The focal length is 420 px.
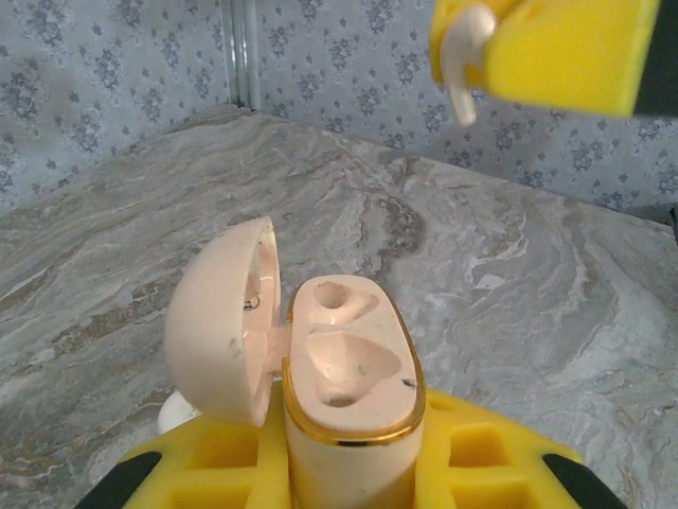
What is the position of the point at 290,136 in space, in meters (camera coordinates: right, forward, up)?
(-0.071, 0.636, 0.181)

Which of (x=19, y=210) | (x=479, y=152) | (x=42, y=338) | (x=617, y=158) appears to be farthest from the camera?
(x=479, y=152)

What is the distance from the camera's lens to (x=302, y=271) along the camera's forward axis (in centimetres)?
41.8

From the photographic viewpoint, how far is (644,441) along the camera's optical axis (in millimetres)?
311

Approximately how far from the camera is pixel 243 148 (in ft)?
1.950

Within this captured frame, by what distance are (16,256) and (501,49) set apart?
0.468 m

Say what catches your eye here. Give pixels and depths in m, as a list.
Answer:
- lid (217, 323): 0.059 m
- peach charging case (350, 366): 0.068 m
- earbud (466, 58): 0.090 m

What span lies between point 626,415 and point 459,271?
186 mm

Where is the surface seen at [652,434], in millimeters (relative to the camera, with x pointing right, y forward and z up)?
(242, 316, -137)

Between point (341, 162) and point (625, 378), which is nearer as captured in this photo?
point (625, 378)

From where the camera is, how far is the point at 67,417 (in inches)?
11.33

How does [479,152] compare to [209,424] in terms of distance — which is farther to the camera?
[479,152]

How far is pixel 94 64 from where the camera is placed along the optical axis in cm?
50.4

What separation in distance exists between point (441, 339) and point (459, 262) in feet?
0.368

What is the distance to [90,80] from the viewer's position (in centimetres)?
50.6

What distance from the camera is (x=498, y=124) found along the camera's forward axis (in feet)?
2.019

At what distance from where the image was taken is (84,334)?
339mm

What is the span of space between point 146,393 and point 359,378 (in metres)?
0.291
